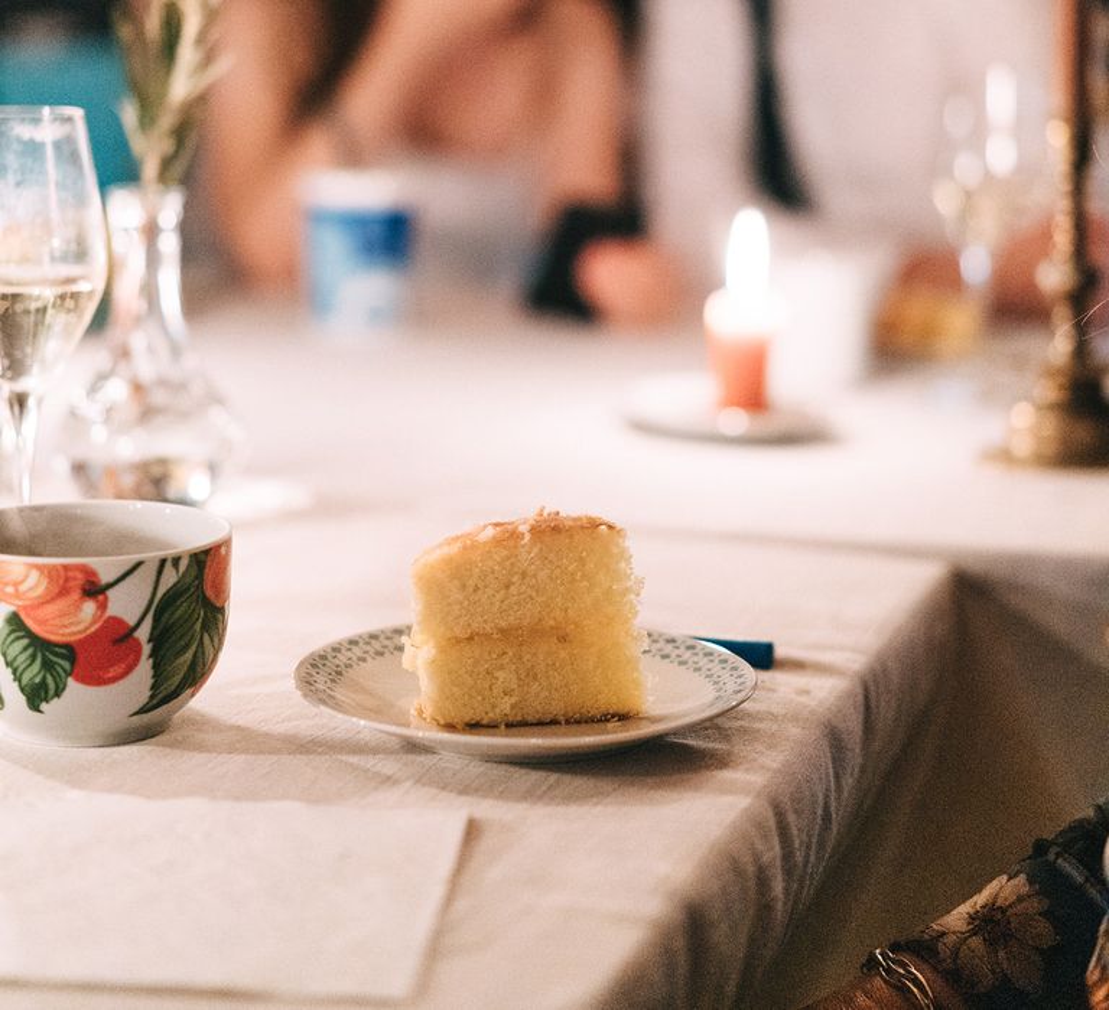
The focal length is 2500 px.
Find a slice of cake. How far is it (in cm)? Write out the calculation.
Position in the image: (526, 625)
Edges: (405, 651), (636, 602)
Span in the image = sqrt((636 - 405)^2 + (651 - 602)^2) = 236 px
Actual span ≈ 8.5 cm
Distance = focal length * actual span / span in the image = 2500 * 8.5 / 236 = 90.0 cm
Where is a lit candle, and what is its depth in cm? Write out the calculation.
Position in the image: (742, 316)
Edges: (737, 406), (748, 208)
Span in the image = sqrt((748 - 737)^2 + (406 - 208)^2) = 198 px
Actual span ≈ 11.7 cm
Distance = focal length * actual span / span in the image = 2500 * 11.7 / 198 = 147.7 cm
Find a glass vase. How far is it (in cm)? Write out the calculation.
Position in the image: (149, 372)
Edges: (143, 188), (152, 497)
Span in the image = sqrt((152 - 143)^2 + (497 - 188)^2) = 309 px
Actual span ≈ 15.4 cm
Distance = focal length * actual span / span in the image = 2500 * 15.4 / 309 = 124.6 cm
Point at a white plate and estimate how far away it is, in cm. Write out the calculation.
Position in the image: (394, 690)
Edges: (299, 690), (745, 699)
Span in the image = sqrt((745 - 299)^2 + (699 - 690)^2) = 446 px
Actual span ≈ 16.3 cm
Distance = focal length * actual span / span in the image = 2500 * 16.3 / 446 = 91.4 cm
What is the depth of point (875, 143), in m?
2.124
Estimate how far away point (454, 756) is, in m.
0.887
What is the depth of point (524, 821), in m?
0.839
